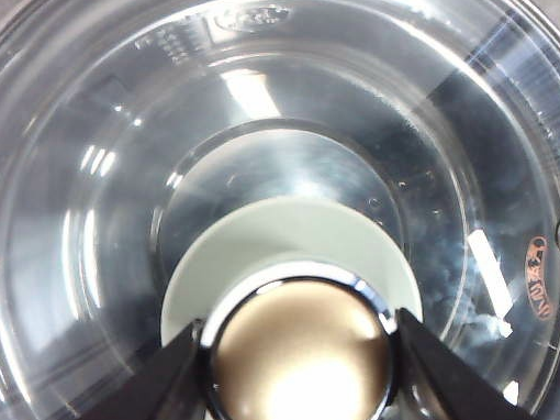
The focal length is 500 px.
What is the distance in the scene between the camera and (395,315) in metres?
0.105

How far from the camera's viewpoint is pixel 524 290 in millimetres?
203

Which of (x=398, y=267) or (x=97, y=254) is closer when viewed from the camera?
(x=398, y=267)

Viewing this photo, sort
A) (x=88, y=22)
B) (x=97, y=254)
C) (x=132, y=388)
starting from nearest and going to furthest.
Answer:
1. (x=132, y=388)
2. (x=88, y=22)
3. (x=97, y=254)

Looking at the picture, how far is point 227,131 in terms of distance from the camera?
256mm

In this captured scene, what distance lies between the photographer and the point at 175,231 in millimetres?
263

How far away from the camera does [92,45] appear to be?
162 millimetres

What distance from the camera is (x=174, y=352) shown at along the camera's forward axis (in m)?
0.095

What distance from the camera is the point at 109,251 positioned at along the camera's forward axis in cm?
24.1

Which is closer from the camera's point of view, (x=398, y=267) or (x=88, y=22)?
(x=398, y=267)

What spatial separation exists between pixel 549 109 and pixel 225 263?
127 mm

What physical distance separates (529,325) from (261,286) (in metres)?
0.145

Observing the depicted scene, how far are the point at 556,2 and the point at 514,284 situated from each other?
0.616 ft

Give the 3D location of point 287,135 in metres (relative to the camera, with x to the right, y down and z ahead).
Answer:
(0.004, -0.039, 0.263)

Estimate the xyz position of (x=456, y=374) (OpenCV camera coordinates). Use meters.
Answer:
(0.030, 0.028, 0.084)

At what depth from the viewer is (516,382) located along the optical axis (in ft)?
0.653

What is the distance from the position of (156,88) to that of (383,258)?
0.400 ft

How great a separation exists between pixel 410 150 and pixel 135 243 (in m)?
0.145

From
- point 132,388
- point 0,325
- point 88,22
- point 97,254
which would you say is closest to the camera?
point 132,388

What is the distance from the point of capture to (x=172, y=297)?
13.2 centimetres

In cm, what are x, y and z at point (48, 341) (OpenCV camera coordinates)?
(-9.0, 5.1, 20.2)

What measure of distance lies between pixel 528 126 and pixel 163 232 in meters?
0.178
